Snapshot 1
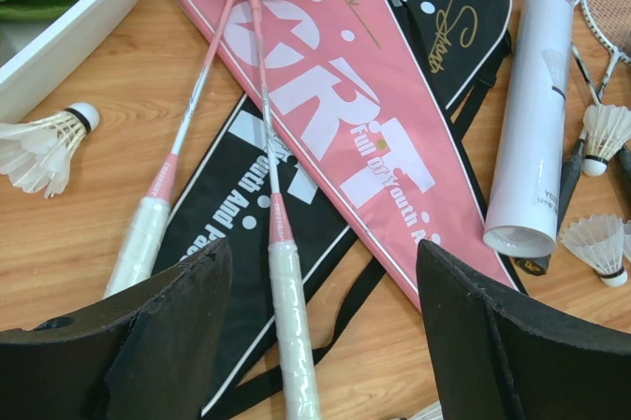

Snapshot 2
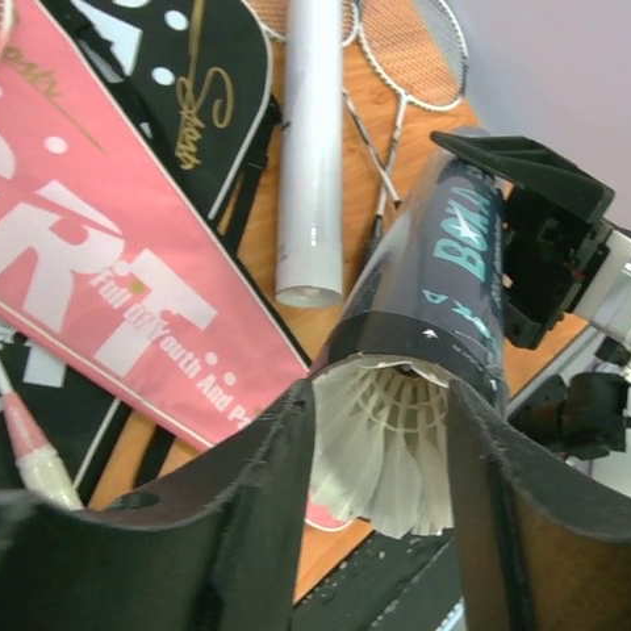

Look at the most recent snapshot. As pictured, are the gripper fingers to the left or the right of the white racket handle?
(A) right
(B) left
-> (A) right
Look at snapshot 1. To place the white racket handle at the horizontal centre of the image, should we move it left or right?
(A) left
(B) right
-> (B) right
